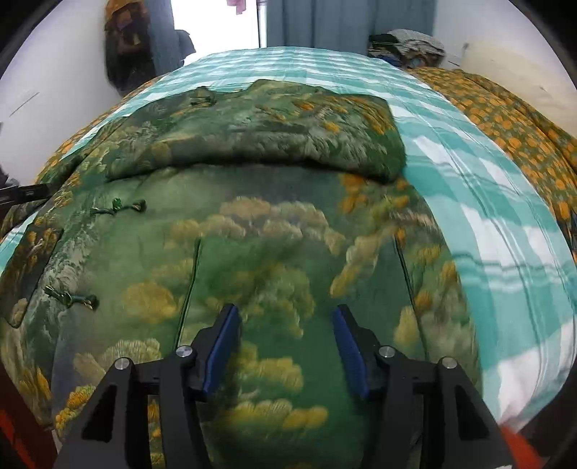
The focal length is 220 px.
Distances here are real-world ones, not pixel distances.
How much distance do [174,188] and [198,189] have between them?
0.085ft

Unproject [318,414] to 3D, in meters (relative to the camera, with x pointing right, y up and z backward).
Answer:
(0.017, -0.077, -0.083)

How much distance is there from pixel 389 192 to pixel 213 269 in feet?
0.505

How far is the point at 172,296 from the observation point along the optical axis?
11.6 cm

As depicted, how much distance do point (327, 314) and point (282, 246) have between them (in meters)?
0.050

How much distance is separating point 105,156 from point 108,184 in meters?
0.092

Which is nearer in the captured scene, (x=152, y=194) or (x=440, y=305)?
(x=440, y=305)

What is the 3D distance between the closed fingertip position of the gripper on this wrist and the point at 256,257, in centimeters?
3.6

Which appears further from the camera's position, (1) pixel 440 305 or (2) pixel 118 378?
(1) pixel 440 305

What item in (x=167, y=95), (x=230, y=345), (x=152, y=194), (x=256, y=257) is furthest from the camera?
(x=167, y=95)

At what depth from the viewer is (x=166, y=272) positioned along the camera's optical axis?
0.125 m

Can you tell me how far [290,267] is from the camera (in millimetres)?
130

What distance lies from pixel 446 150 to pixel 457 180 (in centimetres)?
10.3

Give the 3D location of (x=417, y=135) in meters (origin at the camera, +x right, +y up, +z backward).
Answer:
(0.238, 0.201, -0.301)

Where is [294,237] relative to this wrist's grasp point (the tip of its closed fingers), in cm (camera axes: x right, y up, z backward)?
(0.7, 4.5, -1.3)

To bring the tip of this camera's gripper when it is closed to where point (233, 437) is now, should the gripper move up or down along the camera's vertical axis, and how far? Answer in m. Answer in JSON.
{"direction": "down", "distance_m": 0.051}

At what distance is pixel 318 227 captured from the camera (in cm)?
14.8

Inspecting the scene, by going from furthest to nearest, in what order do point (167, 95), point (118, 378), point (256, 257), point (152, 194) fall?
point (167, 95)
point (152, 194)
point (256, 257)
point (118, 378)

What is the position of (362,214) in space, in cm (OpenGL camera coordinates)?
(5.9, 2.7, -15.6)

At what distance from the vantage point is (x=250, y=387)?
9.2cm

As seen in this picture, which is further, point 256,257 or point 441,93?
point 441,93

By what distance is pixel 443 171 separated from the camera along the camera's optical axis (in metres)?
0.237

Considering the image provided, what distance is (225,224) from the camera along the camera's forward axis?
148 millimetres

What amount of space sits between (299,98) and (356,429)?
13.79 inches

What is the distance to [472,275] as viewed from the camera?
0.143 metres

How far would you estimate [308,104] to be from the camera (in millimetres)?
244

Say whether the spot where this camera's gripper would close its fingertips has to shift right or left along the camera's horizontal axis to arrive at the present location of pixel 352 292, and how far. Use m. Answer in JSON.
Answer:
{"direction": "right", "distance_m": 0.039}
